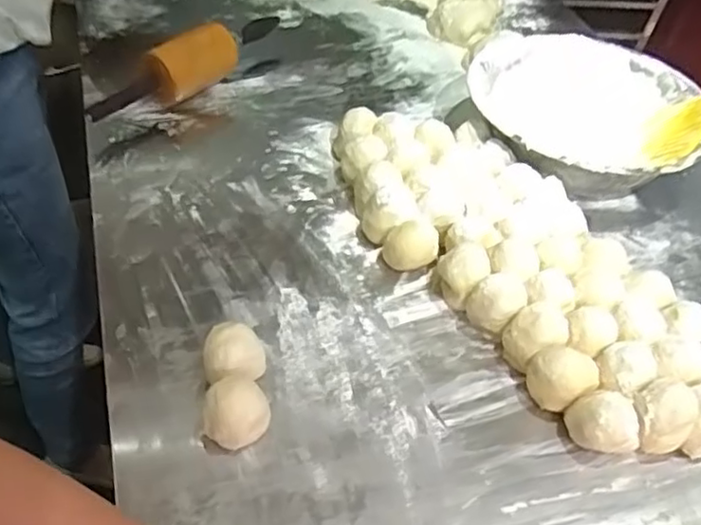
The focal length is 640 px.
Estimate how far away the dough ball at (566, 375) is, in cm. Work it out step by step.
Edge pixels: (524, 378), (599, 378)
Physical span ≈ 6.6 cm
Span in the image = 599 - 524 = 75 px
Distance from the camera = focal length · physical span / span in the image = 640 · 6.6 / 75 = 56.3 cm
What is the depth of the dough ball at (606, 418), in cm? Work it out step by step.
Edge pixels: (563, 422), (639, 422)
Physical span ≈ 6.4 cm
Span in the image = 639 - 563 = 76 px
Distance from the camera = focal length · physical span / span in the image = 640 · 6.4 / 76 = 53.9 cm
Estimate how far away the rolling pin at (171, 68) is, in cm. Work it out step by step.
Edge pixels: (89, 116), (277, 17)
Physical span ≈ 28.2 cm
Span in the image = √((277 - 89)² + (116 - 17)²) = 212 px
Distance from the camera = focal length · physical span / span in the image = 640 · 28.2 / 212 = 85.1 cm
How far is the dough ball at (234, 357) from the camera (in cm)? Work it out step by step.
Edge pixels: (202, 353), (266, 353)
Physical span ≈ 5.6 cm
Span in the image = 266 - 202 = 64 px
Distance from the camera = focal length · physical span / span in the image = 640 · 5.6 / 64 = 56.0 cm
